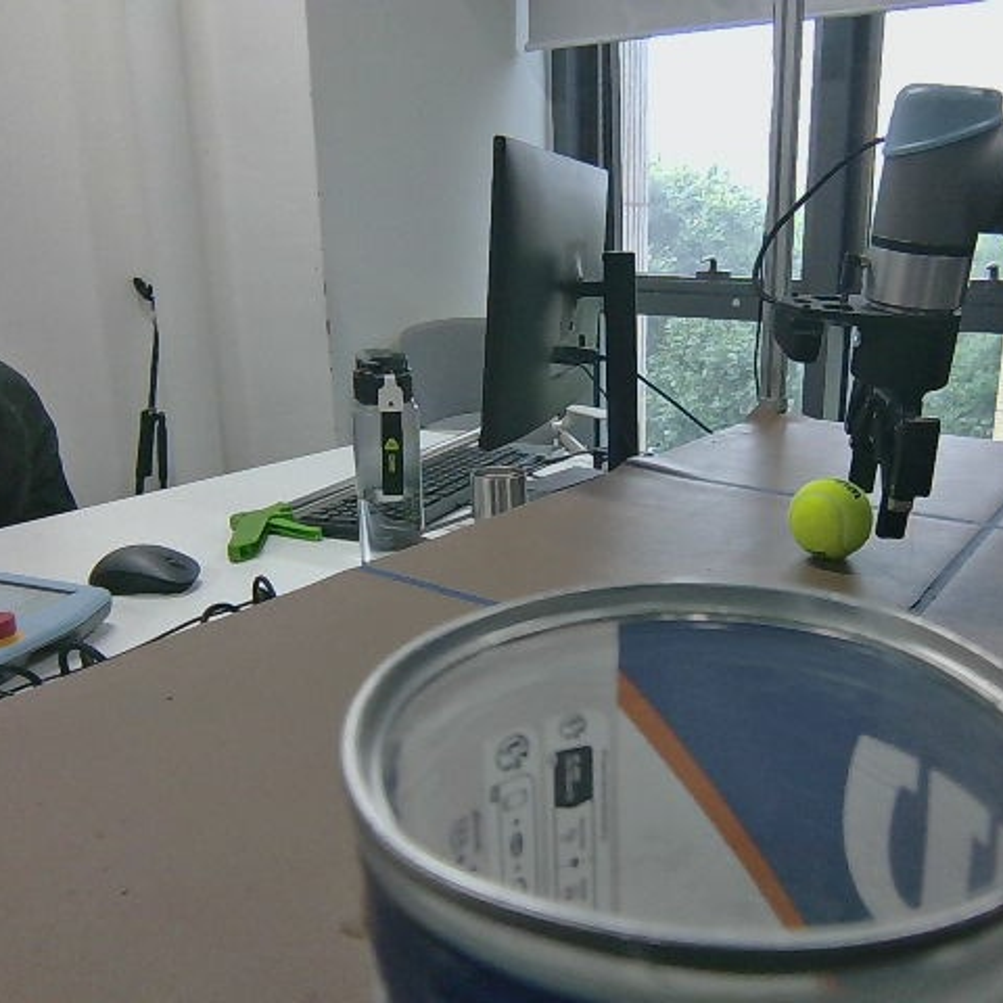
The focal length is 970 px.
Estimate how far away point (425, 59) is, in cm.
245.5
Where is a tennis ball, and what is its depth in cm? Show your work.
Location: (828, 510)
Endpoints: (830, 479), (830, 558)
Apparent span = 558 - 479 = 79 px
Real span ~ 6.4 cm
Distance = focal length * real span / apparent span = 970 * 6.4 / 79 = 78.6 cm
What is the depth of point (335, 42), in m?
2.198
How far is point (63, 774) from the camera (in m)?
0.475
